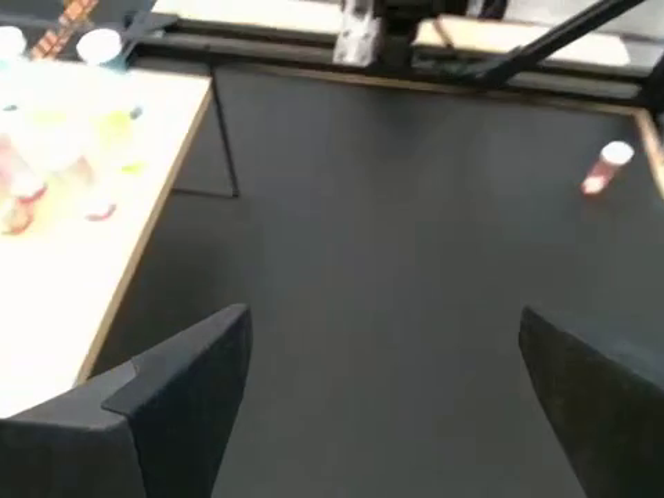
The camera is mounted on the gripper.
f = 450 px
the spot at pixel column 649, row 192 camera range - 52.2 centimetres
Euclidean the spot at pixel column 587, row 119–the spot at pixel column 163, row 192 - 55.1 centimetres
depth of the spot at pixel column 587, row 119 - 59.1 centimetres
